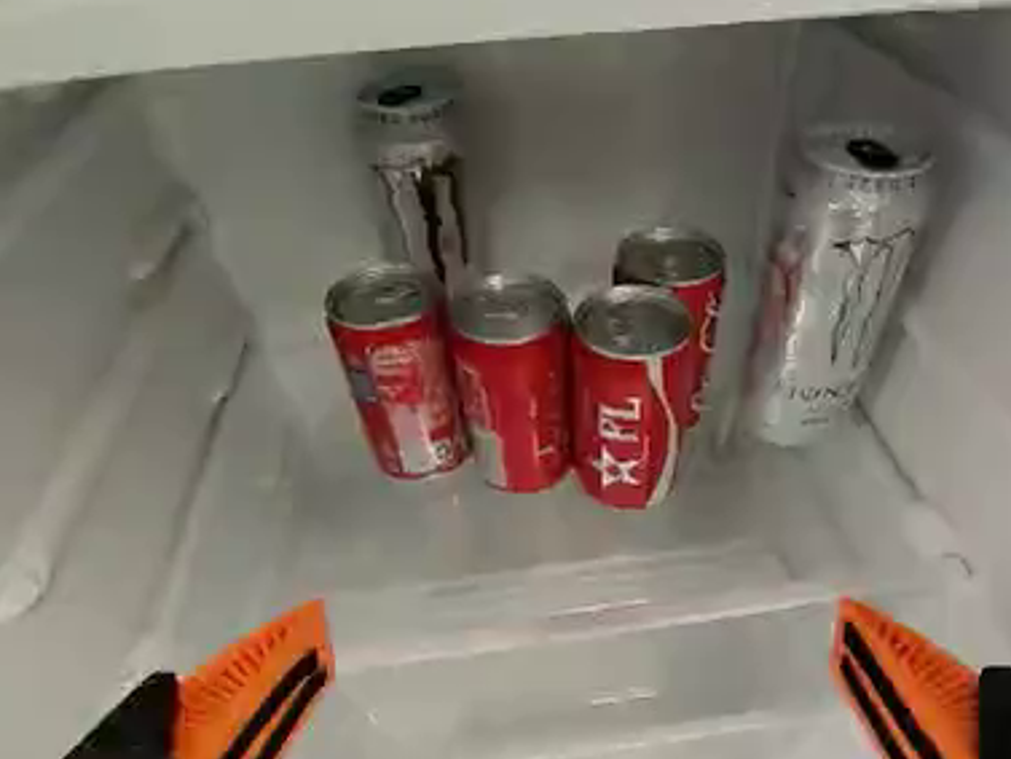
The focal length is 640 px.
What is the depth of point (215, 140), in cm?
37.1
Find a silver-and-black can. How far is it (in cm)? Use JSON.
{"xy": [414, 186], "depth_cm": 33.6}
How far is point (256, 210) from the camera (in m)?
0.400
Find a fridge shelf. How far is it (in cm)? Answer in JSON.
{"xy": [577, 586], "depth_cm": 51.4}
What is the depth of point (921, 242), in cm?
30.8
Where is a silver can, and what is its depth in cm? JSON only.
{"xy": [838, 299], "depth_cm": 29.6}
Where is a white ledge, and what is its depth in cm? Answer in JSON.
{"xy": [500, 1], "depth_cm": 12.5}
